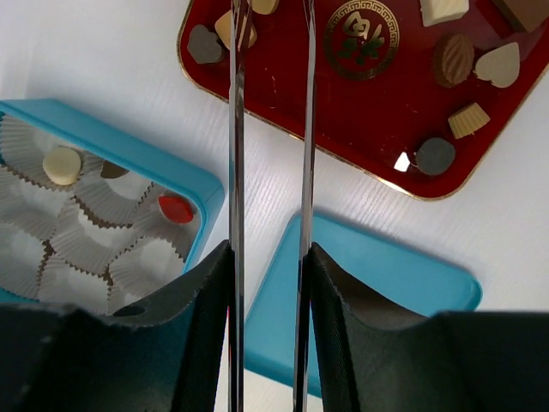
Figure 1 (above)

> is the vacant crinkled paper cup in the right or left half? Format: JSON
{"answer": "left"}
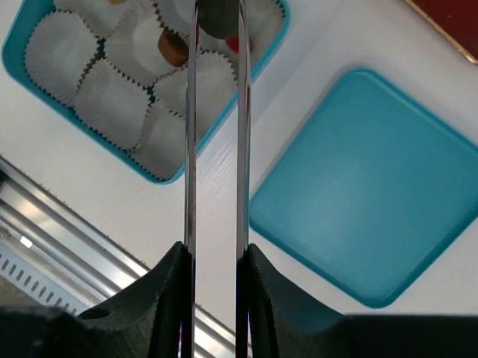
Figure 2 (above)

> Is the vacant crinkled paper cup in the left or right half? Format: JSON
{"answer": "left"}
